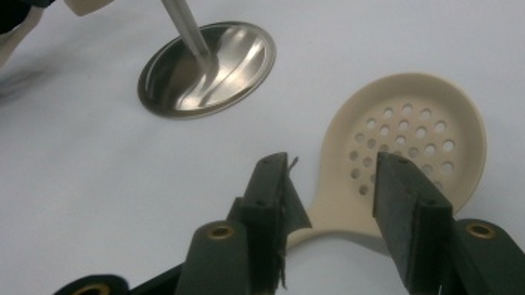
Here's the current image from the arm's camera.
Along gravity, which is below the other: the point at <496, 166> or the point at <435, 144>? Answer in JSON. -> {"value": "point at <496, 166>"}
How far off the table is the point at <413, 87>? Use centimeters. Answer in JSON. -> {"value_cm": 4.7}
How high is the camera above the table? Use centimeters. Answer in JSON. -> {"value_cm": 20.1}
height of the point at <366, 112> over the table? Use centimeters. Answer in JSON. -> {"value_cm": 3.1}
